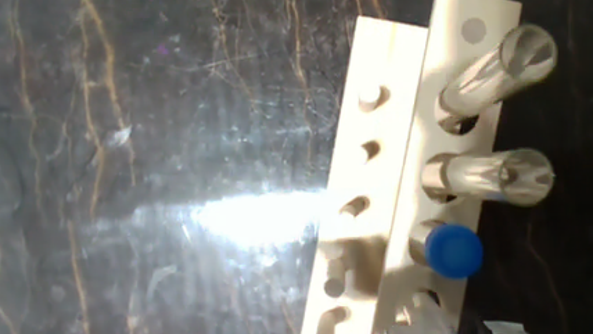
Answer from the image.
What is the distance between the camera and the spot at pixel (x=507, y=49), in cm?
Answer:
18.5 cm
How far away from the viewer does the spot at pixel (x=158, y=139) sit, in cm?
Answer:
34.6 cm
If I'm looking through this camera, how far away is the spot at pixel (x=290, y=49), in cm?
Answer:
34.2 cm
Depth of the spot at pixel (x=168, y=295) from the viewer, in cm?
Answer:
34.6 cm
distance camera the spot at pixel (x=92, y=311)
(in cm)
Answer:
34.8 cm
